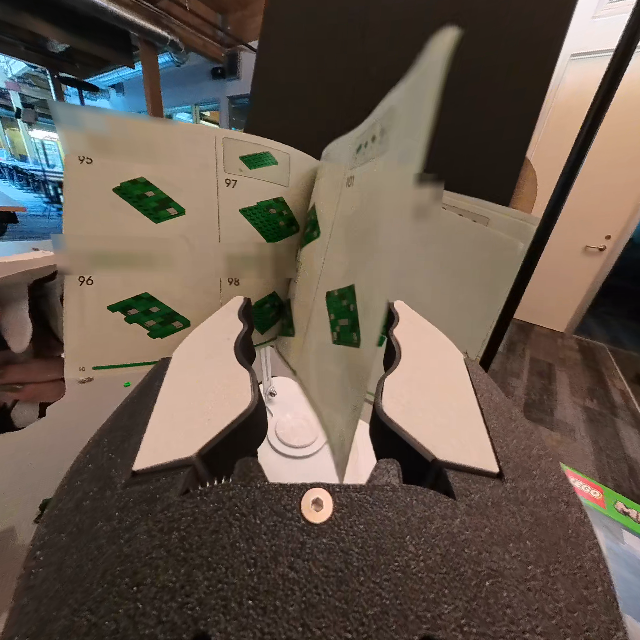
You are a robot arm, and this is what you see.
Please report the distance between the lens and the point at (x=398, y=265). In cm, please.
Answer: Approximately 25.0 centimeters
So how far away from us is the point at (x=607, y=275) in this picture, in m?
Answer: Approximately 2.534 meters
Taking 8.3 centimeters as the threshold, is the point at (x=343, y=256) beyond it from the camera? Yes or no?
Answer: Yes
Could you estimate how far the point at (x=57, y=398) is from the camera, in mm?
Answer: Approximately 224 millimeters
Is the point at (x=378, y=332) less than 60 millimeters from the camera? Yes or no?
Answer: No
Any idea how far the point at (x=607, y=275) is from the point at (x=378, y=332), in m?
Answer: Approximately 3.634 meters
